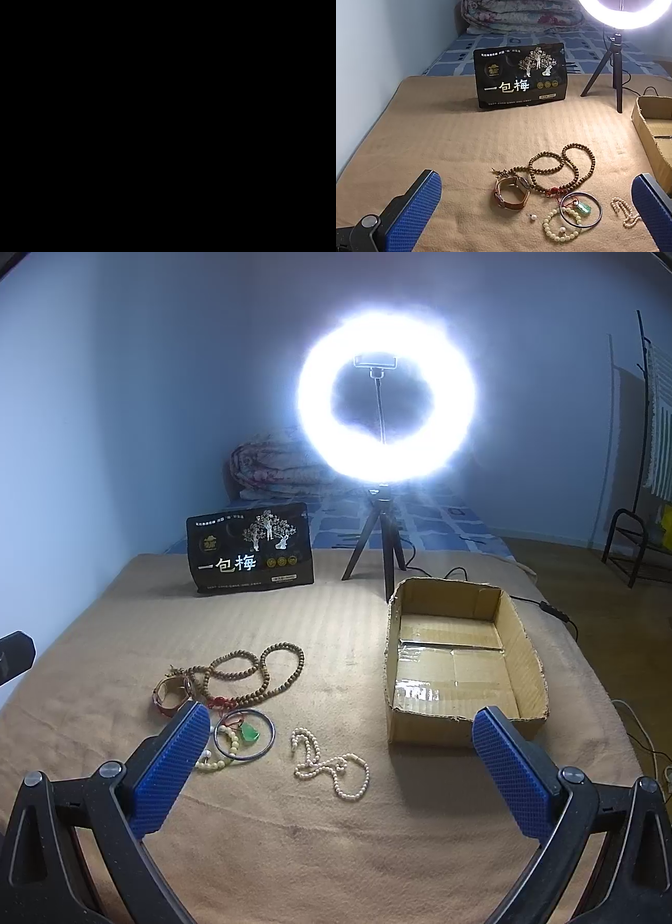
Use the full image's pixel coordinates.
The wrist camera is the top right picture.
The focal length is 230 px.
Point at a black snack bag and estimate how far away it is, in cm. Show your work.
Pixel: (520, 76)
Edge pixels: (475, 79), (566, 72)
Size in the image = √((566 - 475)² + (79 - 72)²) = 91 px
True size ≈ 24.0 cm
Depth = focal length × true size / size in the image = 230 × 24.0 / 91 = 60.7 cm
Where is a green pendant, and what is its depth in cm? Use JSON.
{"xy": [583, 207], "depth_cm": 34.3}
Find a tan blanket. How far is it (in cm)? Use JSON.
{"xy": [467, 244], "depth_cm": 28.5}
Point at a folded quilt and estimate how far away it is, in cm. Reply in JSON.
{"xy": [522, 6], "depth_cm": 121.0}
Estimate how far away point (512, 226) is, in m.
0.32
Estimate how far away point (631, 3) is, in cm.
49.8
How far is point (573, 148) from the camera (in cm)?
46.9
